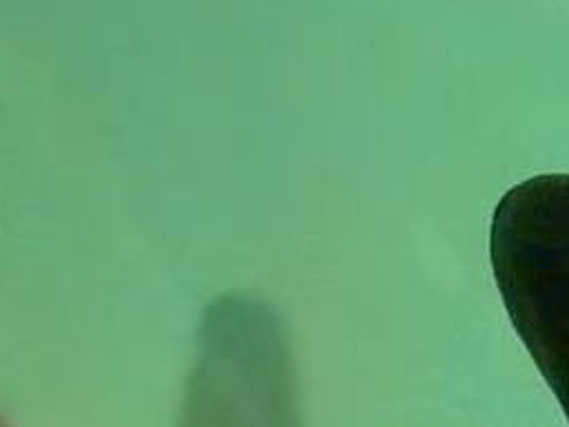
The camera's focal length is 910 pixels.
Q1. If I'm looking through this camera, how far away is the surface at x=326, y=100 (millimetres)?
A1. 203 millimetres

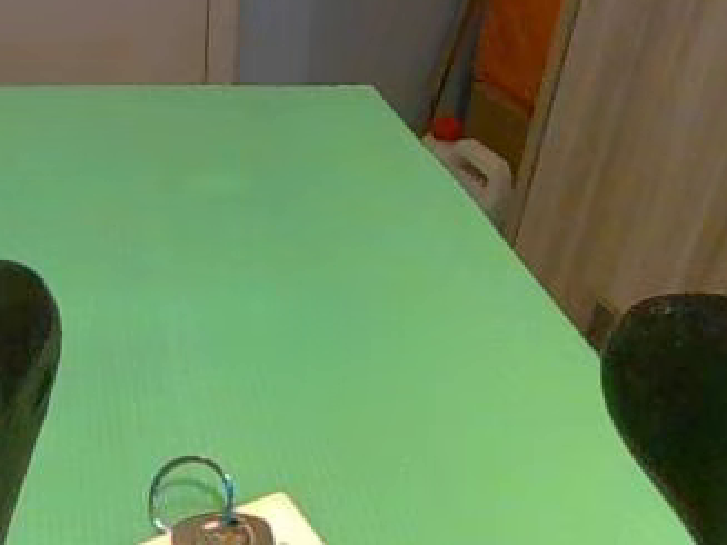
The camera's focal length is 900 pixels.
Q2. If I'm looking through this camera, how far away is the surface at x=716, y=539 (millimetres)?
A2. 92 millimetres

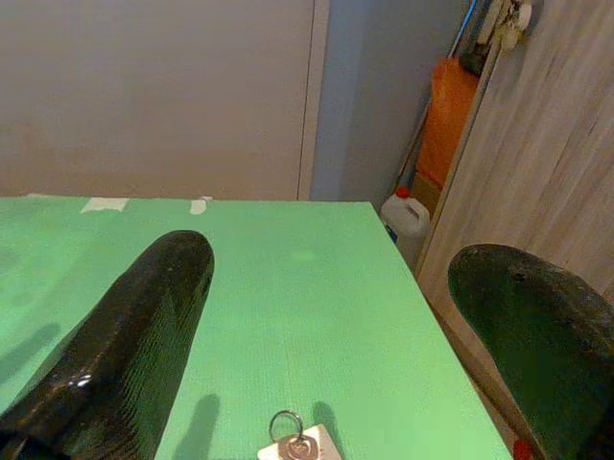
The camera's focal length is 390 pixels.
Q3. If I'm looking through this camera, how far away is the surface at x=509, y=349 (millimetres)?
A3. 82 millimetres

